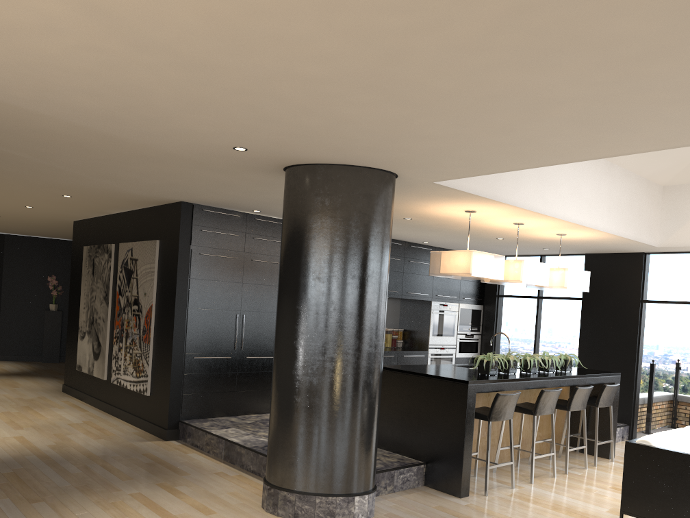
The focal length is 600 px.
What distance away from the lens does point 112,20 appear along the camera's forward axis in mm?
2500

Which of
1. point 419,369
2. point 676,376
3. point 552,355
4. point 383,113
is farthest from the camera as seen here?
point 676,376

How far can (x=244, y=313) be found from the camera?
7.44 m

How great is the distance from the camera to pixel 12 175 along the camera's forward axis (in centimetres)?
606

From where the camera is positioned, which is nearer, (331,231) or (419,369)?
(331,231)

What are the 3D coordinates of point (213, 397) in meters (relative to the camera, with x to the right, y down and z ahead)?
(-1.57, 1.66, 7.13)

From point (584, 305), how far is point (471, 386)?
4.72m

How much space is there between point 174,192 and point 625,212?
5.33 meters

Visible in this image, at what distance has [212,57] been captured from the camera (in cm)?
280

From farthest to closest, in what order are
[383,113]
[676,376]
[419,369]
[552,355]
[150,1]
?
1. [676,376]
2. [552,355]
3. [419,369]
4. [383,113]
5. [150,1]

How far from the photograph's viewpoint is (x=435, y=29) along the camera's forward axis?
2.39m

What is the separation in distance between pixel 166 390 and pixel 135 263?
1786 mm

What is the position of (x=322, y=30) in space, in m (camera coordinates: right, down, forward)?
(-0.09, -0.89, 2.46)

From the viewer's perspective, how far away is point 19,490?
4745 millimetres

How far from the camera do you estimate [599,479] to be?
6.25 metres

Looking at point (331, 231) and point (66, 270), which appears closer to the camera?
point (331, 231)

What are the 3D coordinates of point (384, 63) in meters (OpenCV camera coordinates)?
(0.17, -0.85, 2.73)

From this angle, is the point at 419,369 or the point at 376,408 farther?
the point at 419,369

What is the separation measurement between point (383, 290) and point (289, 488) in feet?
5.57

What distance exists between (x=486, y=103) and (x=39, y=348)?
12.8 metres

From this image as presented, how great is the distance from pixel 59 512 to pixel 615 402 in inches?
245

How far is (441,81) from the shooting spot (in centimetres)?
290

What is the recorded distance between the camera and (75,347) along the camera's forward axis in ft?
30.3
